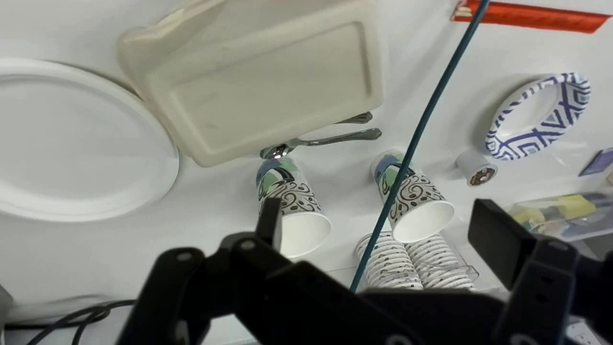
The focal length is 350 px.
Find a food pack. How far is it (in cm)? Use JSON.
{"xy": [272, 91], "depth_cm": 29.8}
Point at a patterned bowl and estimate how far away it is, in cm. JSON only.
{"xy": [539, 115], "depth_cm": 53.1}
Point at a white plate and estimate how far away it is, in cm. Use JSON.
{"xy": [81, 143], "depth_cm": 37.1}
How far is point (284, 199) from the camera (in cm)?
39.2
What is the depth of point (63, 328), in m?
0.60
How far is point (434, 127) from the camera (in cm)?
49.7
